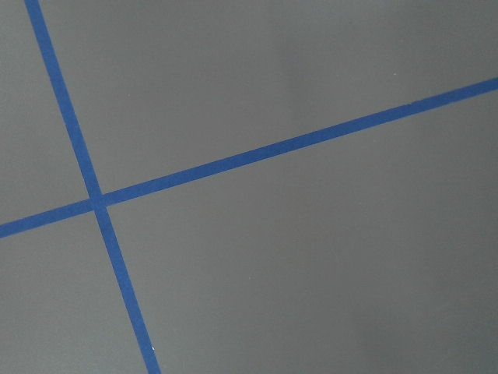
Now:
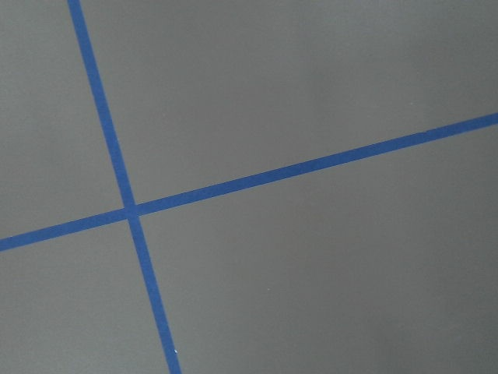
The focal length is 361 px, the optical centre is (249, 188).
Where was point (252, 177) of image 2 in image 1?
[227, 159]
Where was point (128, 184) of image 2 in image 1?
[92, 172]
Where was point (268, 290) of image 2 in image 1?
[249, 280]
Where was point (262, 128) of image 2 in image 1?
[236, 105]
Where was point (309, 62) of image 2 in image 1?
[283, 32]
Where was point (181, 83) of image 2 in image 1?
[145, 60]
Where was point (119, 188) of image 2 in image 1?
[83, 177]
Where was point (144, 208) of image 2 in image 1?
[111, 197]
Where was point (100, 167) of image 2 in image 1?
[61, 155]
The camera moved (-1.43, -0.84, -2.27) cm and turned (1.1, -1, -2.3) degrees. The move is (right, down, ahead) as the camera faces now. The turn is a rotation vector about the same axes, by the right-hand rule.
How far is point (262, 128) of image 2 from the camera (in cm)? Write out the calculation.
Match in image 1: (236, 105)
Lens distortion: small
With the camera's turn undone = (236, 105) rotated by (-1.1, 1, 2.3) degrees = (246, 112)
Shift in x = 246 - 262 = -16 px
Pixels from centre = 246 - 249 = -3 px
Depth = (focal length · move right - pixels from centre · move ahead) / shift = (361 · (-1.43) - (-3) · (-2.27)) / (-16) = (-516.23 - 6.81) / (-16) = -523.04 / (-16) = 32.7 cm
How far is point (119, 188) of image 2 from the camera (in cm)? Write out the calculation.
Match in image 1: (83, 177)
Lens distortion: small
With the camera's turn undone = (83, 177) rotated by (-1.1, 1, 2.3) degrees = (91, 178)
Shift in x = 91 - 119 = -28 px
Pixels from centre = 91 - 249 = -158 px
Depth = (focal length · move right - pixels from centre · move ahead) / shift = (361 · (-1.43) - (-158) · (-2.27)) / (-28) = (-516.23 - 358.66) / (-28) = -874.89 / (-28) = 31.2 cm
